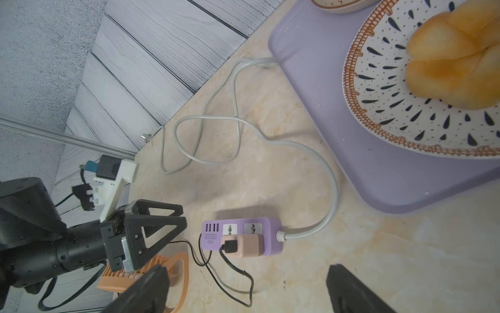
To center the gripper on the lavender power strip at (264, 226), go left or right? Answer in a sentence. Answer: To bring the tool in line with the lavender power strip at (264, 226), nudge it right.
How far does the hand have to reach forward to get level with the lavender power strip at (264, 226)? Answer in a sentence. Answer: The approach depth from the fingertips to the lavender power strip at (264, 226) is about 0.118 m.
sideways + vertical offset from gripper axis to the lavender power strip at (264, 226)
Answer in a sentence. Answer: The in-plane displacement from the gripper axis to the lavender power strip at (264, 226) amounts to 0.022 m right and 0.097 m down.
